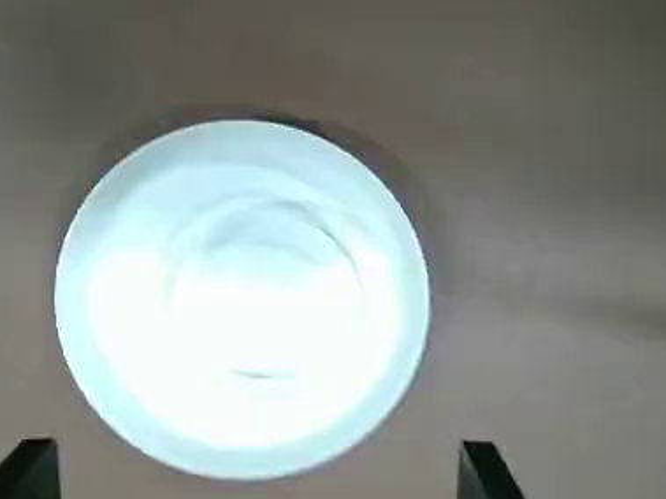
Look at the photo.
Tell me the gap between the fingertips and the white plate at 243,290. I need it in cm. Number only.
19.8
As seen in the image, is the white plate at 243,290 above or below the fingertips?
above
